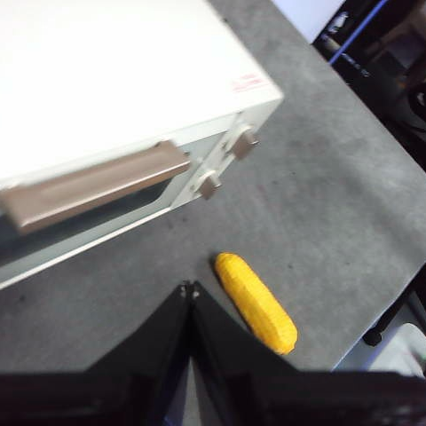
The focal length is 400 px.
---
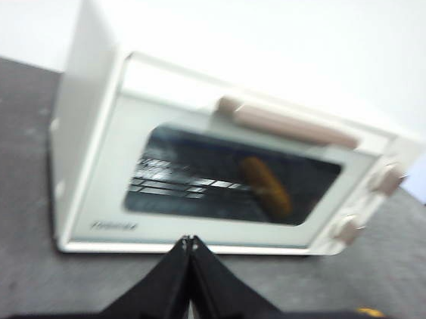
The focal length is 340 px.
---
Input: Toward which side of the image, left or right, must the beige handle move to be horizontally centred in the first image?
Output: right
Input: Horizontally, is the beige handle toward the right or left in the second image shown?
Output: right
